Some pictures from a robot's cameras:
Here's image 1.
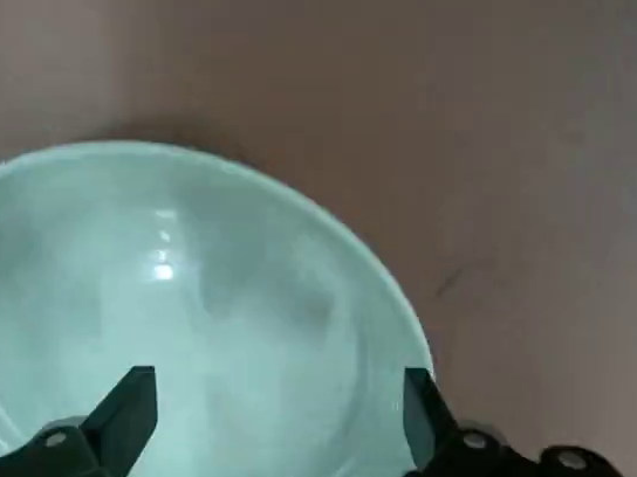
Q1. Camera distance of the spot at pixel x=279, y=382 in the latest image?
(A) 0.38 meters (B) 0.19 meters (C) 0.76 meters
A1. B

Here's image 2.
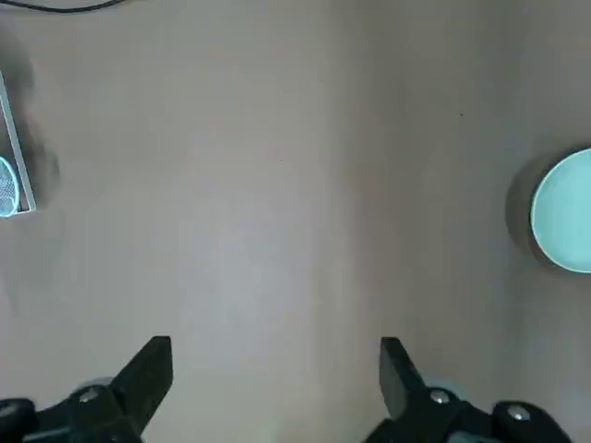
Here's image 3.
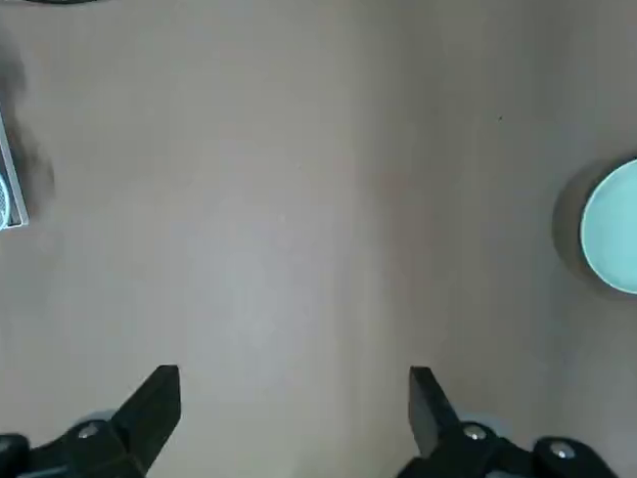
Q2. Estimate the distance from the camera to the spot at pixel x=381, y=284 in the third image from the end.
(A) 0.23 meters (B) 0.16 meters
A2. B

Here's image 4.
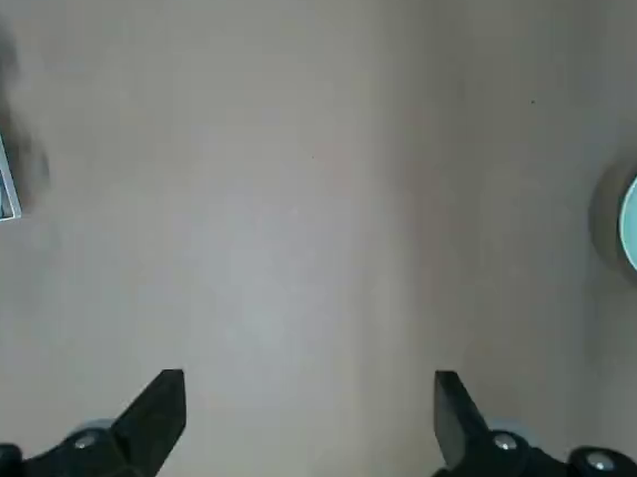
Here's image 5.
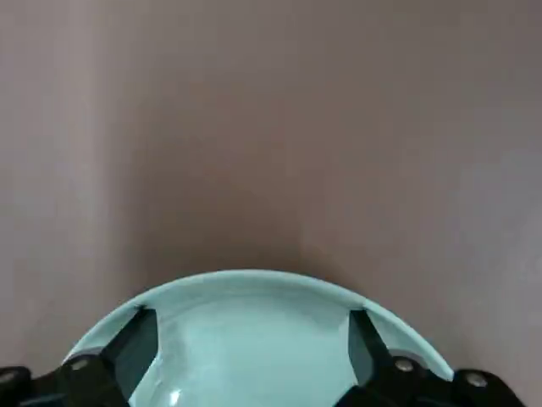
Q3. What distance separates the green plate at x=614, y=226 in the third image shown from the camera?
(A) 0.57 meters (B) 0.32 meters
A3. A

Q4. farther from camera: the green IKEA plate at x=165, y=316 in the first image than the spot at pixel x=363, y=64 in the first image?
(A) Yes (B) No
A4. A

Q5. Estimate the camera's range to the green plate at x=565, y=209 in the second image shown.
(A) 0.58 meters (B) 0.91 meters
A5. A

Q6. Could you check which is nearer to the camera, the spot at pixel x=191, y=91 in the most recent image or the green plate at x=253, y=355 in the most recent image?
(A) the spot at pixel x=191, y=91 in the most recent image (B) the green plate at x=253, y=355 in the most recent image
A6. A

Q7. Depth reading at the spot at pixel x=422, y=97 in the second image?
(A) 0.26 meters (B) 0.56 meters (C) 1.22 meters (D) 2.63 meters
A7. B

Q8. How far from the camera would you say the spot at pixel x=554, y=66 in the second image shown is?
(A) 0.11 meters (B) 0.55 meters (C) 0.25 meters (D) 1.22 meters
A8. B

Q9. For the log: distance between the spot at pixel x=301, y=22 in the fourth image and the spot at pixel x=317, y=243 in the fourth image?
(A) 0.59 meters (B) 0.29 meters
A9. B

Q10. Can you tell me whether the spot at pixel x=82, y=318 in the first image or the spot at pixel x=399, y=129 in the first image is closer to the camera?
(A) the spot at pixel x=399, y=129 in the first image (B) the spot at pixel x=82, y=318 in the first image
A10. A

